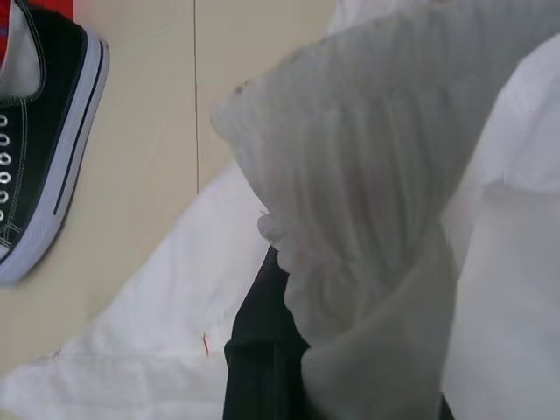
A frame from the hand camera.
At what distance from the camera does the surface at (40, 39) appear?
12.3in.
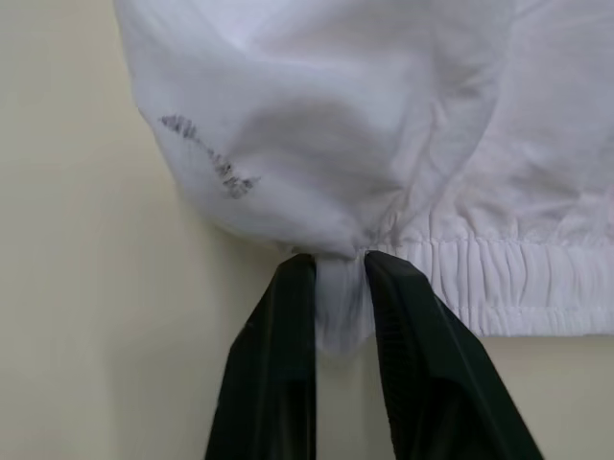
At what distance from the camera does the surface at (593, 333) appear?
4.1in.
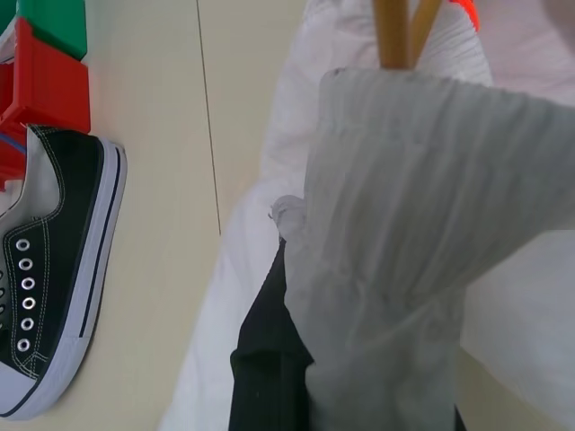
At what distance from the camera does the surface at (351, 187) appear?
2.8in.
